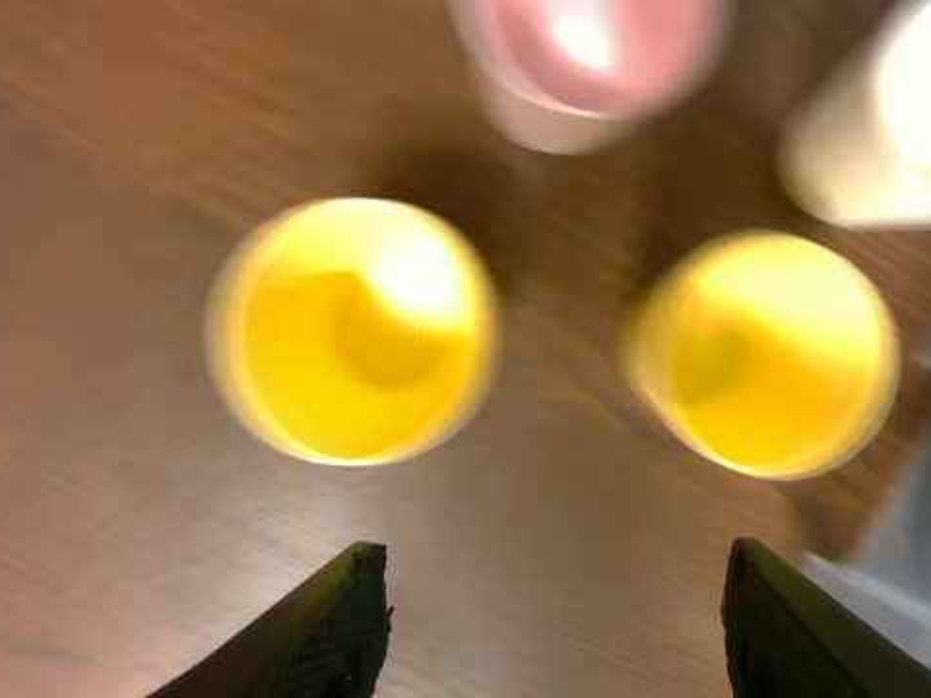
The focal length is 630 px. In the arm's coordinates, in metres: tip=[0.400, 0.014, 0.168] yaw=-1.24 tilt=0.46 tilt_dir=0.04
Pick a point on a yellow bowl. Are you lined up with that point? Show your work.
Yellow bowl: at (350, 320)
Spot straight below the gripper: (479, 422)
Offset right in the picture ≈ -0.054 m
Offset up in the picture ≈ 0.043 m
Picture right, in the arm's axes = (cos(yaw), sin(yaw)) = (cos(-1.24), sin(-1.24)) = (0.325, -0.946)
Picture up, in the arm's axes = (-sin(yaw), cos(yaw)) = (0.946, 0.325)
Move = offset right × picture right + offset up × picture up = -0.054 × (0.325, -0.946) + 0.043 × (0.946, 0.325) = (0.023, 0.065) m
Goal = tip + move = (0.400, 0.014) + (0.023, 0.065) = (0.423, 0.079) m
Length of the move = √(0.023² + 0.065²) = 0.069 m
Lined up (within 0.02 m)? 0.069 ≥ 0.02, so no
